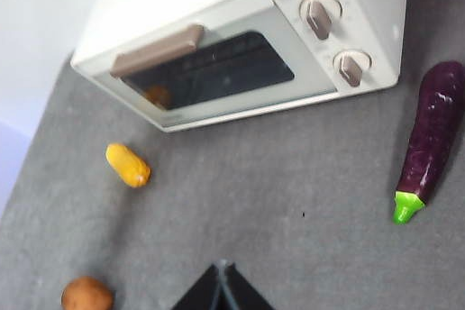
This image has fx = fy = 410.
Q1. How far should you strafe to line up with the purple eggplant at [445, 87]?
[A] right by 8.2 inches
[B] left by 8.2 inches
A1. A

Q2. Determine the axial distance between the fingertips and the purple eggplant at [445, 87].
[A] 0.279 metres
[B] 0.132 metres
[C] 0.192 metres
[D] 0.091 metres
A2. A

